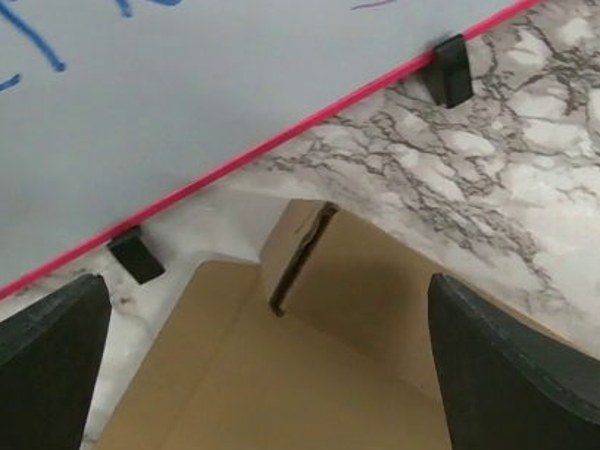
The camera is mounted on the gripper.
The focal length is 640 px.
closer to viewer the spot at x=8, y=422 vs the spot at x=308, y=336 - The spot at x=8, y=422.
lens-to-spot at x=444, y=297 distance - 13 centimeters.
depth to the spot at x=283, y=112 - 25 centimeters.
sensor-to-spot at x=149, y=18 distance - 20 centimeters.
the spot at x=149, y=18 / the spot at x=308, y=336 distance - 16 centimeters.
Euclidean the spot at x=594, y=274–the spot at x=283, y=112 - 17 centimeters.
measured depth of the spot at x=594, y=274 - 30 centimeters.
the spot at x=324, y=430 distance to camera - 30 centimeters.
